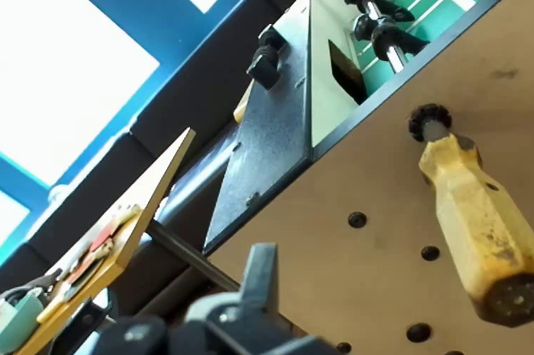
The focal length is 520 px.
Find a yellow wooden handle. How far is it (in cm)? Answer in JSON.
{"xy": [501, 260], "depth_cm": 19.8}
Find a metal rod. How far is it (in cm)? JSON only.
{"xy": [177, 246], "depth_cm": 177.4}
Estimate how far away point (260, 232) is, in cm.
39.5
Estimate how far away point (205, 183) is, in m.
2.655
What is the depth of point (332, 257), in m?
0.410
